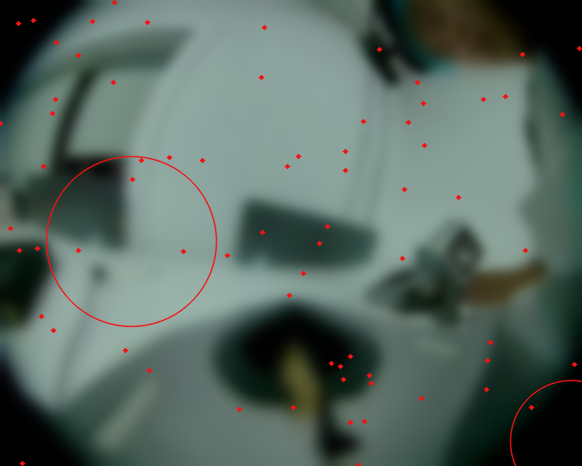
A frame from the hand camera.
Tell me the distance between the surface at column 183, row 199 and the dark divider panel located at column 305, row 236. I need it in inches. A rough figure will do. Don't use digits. twenty inches
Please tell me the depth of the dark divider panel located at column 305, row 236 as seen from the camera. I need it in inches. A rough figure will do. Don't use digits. twenty-two inches
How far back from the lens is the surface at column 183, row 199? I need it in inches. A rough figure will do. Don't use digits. seventeen inches
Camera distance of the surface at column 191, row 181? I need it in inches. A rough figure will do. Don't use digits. seventeen inches
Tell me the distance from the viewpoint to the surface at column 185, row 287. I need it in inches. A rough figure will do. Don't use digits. twelve inches
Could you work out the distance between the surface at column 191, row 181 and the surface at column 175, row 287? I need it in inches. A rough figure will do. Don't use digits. fifteen inches
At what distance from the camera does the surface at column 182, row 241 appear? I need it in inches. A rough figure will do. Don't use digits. eighteen inches
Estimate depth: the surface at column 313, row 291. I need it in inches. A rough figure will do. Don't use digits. eighteen inches
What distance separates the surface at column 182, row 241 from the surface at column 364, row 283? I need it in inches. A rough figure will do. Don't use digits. thirty-three inches
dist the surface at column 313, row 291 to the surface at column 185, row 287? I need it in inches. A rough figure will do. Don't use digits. sixteen inches
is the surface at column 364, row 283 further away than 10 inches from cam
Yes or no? yes
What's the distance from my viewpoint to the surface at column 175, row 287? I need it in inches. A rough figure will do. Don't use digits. eleven inches
